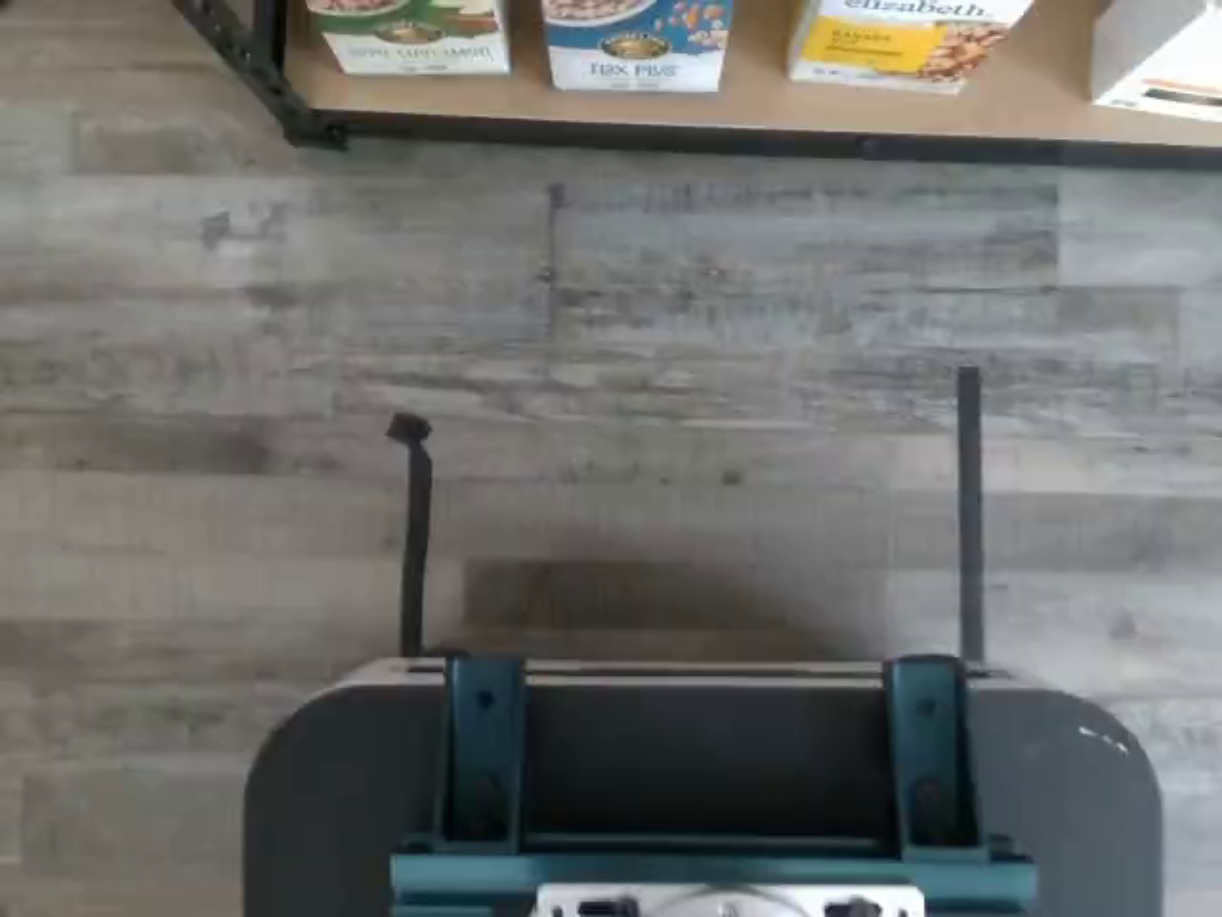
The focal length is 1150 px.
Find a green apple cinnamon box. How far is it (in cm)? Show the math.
Pixel: (375, 37)
Opposite edges: (325, 37), (506, 37)
Apparent size = 506 − 325 = 181 px
True size ≈ 12.6 cm
Distance = focal length × true size / apparent size = 1150 × 12.6 / 181 = 80.1 cm
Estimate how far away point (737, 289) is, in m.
0.96
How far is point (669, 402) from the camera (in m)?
0.96
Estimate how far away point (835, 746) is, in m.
0.63
